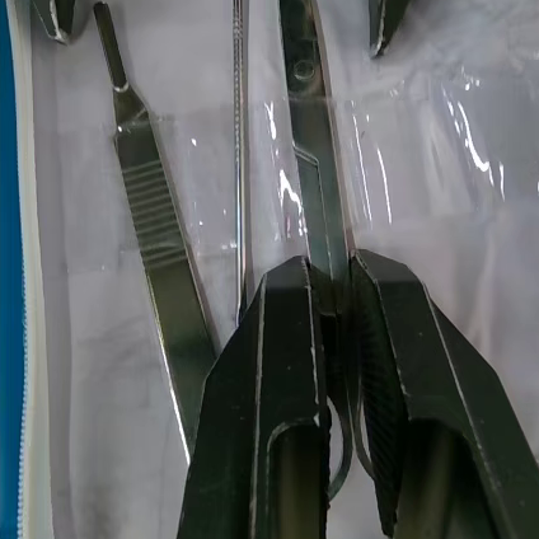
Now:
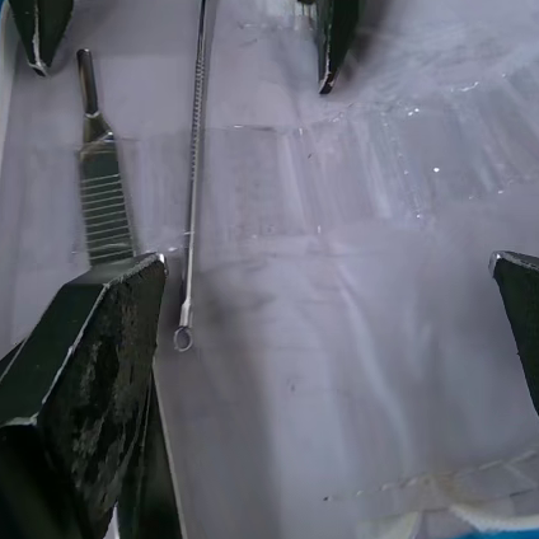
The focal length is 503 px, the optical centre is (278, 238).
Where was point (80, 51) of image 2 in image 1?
[98, 5]
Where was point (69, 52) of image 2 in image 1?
[87, 9]
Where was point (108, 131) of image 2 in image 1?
[142, 108]
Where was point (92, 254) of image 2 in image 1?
[143, 255]
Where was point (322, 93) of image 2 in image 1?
[376, 56]
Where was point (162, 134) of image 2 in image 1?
[200, 109]
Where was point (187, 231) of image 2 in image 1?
[236, 225]
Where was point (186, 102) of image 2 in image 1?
[224, 68]
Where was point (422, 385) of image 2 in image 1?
hidden
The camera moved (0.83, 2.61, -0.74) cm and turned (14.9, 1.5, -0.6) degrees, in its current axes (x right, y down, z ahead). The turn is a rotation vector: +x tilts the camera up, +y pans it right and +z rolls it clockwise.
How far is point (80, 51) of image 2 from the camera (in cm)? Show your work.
Same point in image 1: (98, 5)
Lens distortion: small
Corrected for the turn = (98, 5) rotated by (-14.9, -1.5, 0.6) degrees = (100, 147)
Disparity in y = 147 - 51 = 96 px
Pixels from centre = 147 - 238 = -91 px
Depth = (focal length * move down - pixels from centre * move ahead) / disparity = (503 * 2.61 - (-91) * (-0.74)) / 96 = (1312.83 - 67.34) / 96 = 1245.49 / 96 = 13.0 cm
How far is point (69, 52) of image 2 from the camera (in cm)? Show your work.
Same point in image 1: (87, 9)
Lens distortion: small
Corrected for the turn = (87, 9) rotated by (-14.9, -1.5, 0.6) degrees = (89, 150)
Disparity in y = 150 - 52 = 98 px
Pixels from centre = 150 - 238 = -88 px
Depth = (focal length * move down - pixels from centre * move ahead) / disparity = (503 * 2.61 - (-88) * (-0.74)) / 98 = (1312.83 - 65.12) / 98 = 1247.71 / 98 = 12.7 cm
